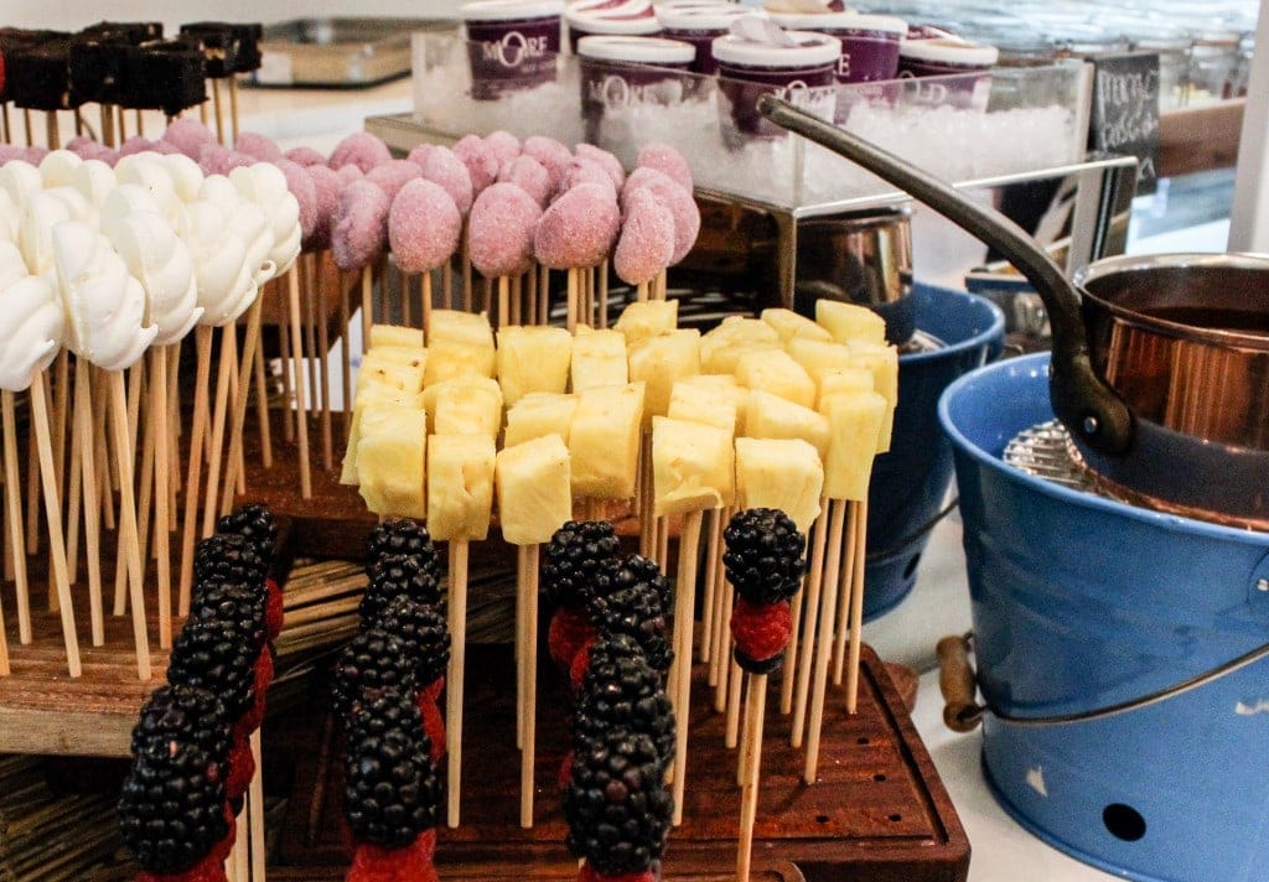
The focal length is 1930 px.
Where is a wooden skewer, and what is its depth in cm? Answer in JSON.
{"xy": [683, 647], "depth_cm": 56.3}
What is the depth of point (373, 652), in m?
0.466
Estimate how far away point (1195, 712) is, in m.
0.563
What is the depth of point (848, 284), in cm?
68.5
